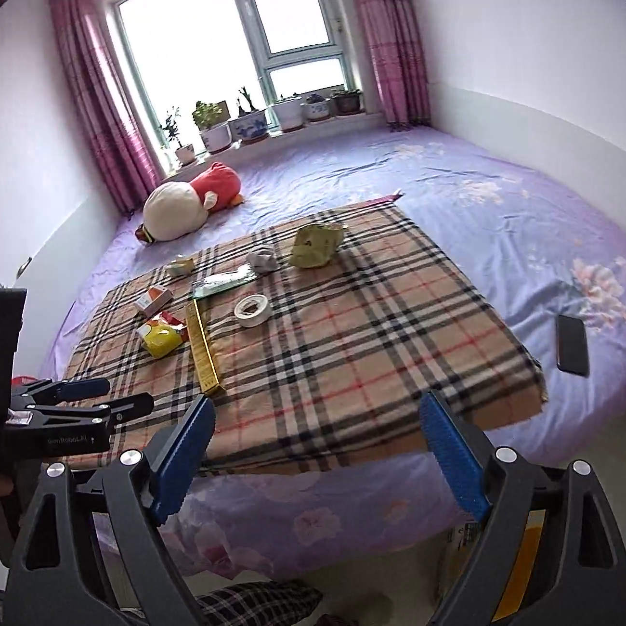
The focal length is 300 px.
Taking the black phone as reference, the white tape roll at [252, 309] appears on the left side in the photo.
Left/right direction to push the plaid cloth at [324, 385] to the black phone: right.
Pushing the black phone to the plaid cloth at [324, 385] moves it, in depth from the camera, closer
